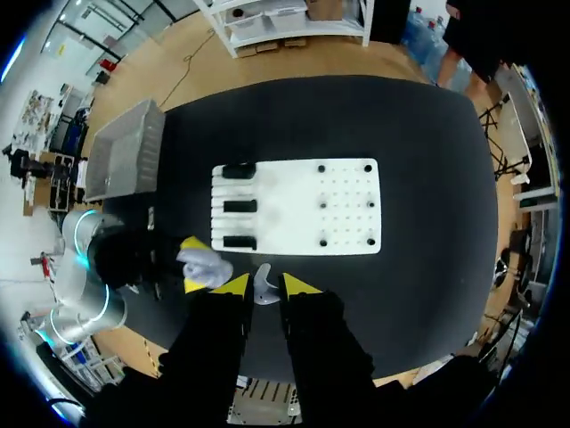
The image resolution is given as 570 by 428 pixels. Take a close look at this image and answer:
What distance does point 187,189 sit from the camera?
36.3 cm

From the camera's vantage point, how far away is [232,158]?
343 millimetres

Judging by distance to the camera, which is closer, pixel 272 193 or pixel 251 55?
pixel 272 193

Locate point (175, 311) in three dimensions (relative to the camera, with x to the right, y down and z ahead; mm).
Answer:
(-233, 247, 357)

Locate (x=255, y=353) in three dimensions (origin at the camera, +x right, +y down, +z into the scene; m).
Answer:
(-0.039, 0.310, 0.313)

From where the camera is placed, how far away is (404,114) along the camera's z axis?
0.27m

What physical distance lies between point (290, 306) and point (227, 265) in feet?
0.38

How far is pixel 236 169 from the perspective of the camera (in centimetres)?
30.5

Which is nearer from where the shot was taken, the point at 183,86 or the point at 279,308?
the point at 279,308

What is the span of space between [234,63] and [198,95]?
425 millimetres

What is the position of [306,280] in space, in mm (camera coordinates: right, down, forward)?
(57, 123, 301)

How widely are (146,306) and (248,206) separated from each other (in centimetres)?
42.1

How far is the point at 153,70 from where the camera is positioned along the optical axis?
1.53 metres

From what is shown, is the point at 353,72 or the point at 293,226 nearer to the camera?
the point at 293,226

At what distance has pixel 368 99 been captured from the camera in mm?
290

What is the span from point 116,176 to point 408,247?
77.5cm

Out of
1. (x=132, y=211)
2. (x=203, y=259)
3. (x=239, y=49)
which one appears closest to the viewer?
(x=203, y=259)

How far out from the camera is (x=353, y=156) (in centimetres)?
29.4

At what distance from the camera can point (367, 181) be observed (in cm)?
28.2

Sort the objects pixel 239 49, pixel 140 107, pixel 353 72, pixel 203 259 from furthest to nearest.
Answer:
1. pixel 239 49
2. pixel 353 72
3. pixel 140 107
4. pixel 203 259

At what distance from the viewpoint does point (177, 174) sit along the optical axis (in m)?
0.37

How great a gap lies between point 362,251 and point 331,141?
0.20 metres

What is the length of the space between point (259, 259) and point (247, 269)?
0.03m
